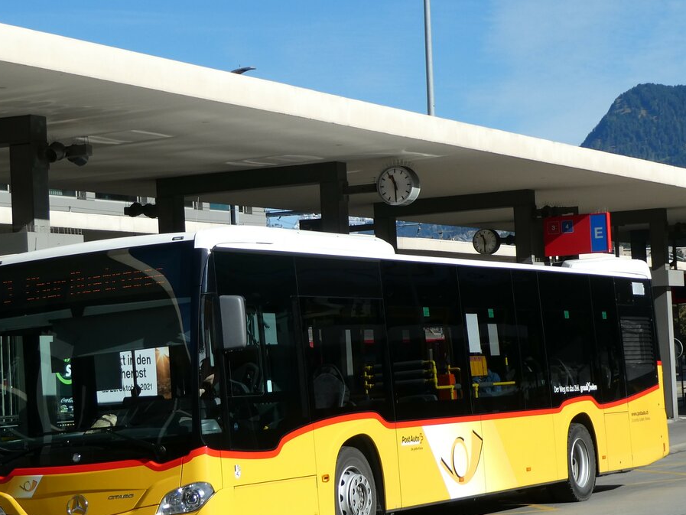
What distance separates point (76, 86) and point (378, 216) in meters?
14.6

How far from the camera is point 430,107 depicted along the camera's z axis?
88.4 feet

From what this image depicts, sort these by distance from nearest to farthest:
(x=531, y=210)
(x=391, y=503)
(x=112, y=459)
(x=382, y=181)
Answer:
1. (x=112, y=459)
2. (x=391, y=503)
3. (x=382, y=181)
4. (x=531, y=210)

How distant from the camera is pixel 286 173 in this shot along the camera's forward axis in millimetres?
22402

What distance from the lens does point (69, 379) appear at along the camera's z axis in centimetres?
1131

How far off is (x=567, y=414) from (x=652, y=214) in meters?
16.9

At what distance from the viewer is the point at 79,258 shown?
1169 cm

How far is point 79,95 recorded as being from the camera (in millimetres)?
15341

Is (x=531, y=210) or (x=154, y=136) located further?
(x=531, y=210)

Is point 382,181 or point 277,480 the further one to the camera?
point 382,181

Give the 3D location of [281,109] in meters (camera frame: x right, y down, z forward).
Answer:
(-0.79, -1.89, 17.04)

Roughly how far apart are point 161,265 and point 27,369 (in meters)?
1.58

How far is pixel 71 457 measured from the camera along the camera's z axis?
36.8ft

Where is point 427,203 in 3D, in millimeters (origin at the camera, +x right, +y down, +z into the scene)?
(1821, -1159, 28940)

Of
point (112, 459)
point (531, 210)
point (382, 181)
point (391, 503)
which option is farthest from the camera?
point (531, 210)

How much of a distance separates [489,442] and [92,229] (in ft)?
56.7

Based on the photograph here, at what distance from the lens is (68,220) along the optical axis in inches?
1147

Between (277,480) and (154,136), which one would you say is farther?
(154,136)

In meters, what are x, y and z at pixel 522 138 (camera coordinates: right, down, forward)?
(3.00, -1.98, 22.36)

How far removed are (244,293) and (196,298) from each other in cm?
68

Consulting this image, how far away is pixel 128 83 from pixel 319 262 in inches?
138

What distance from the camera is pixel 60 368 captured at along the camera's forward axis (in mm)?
11399

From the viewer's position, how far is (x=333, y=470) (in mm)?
12328
